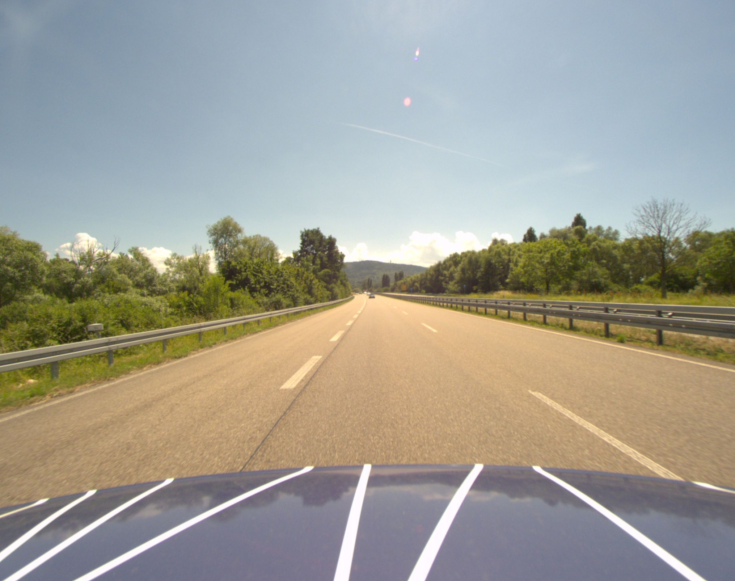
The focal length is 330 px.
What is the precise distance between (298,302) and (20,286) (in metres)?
34.6

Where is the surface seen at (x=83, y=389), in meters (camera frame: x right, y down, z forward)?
(-5.50, 1.91, 6.32)

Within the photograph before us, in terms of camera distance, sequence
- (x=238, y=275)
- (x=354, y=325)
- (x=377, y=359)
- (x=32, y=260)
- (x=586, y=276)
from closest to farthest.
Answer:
(x=377, y=359)
(x=354, y=325)
(x=238, y=275)
(x=32, y=260)
(x=586, y=276)

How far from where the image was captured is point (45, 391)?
5811 mm

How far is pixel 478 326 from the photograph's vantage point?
14515mm

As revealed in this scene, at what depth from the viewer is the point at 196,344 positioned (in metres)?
11.6

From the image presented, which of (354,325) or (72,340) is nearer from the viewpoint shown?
(72,340)

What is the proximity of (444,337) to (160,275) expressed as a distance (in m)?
47.1

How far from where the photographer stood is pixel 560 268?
1952 inches

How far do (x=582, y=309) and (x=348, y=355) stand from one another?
9403 mm

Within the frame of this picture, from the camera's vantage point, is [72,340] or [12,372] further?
[72,340]

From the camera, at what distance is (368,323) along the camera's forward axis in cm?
1859

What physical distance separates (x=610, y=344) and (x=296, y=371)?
27.3 ft

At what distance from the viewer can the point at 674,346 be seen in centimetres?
866

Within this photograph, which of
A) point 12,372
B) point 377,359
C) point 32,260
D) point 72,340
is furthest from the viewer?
point 32,260

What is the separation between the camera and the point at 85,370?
28.9 feet

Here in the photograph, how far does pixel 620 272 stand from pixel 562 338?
8561cm

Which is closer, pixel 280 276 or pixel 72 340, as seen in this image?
pixel 72 340

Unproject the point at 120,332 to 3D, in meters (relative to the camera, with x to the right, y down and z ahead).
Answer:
(-8.63, 1.47, 11.48)

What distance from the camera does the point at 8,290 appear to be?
4058 cm

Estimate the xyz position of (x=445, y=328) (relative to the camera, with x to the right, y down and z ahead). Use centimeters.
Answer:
(331, 164, 1401)

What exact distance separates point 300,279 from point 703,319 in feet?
117

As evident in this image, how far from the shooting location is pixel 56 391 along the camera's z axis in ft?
19.5
